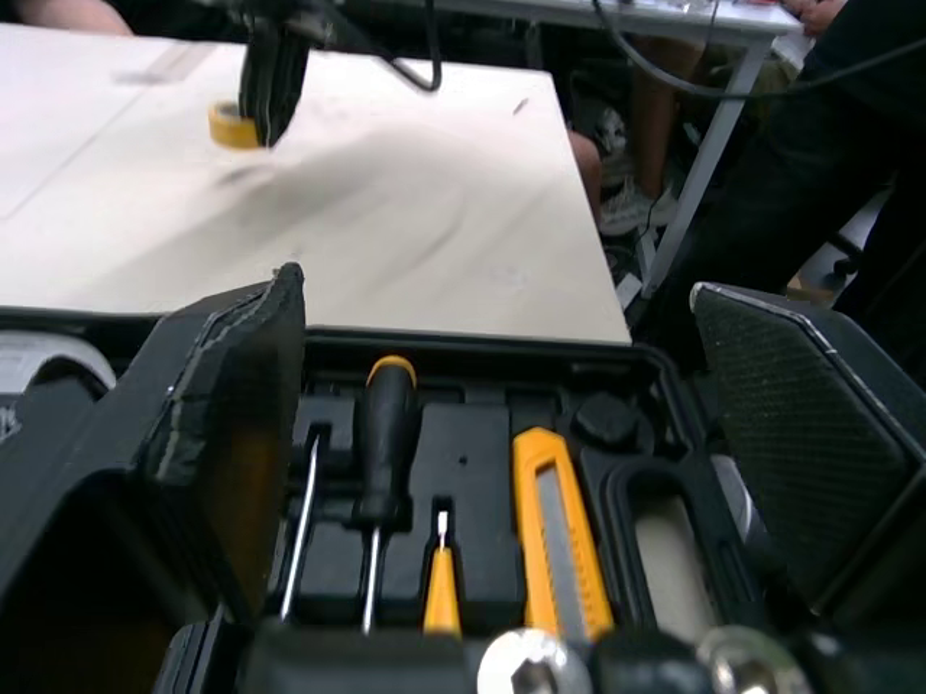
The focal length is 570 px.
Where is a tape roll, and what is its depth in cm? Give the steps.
Location: (233, 130)
Opposite edges: (231, 103), (235, 148)
Size in pixels = √((235 − 231)² + (148 − 103)²) = 45 px
Actual size ≈ 3.1 cm
Depth = focal length × actual size ÷ size in pixels = 570 × 3.1 ÷ 45 = 39.3 cm
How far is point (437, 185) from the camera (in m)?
0.435
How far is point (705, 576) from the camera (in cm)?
21.7
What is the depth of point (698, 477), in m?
0.233
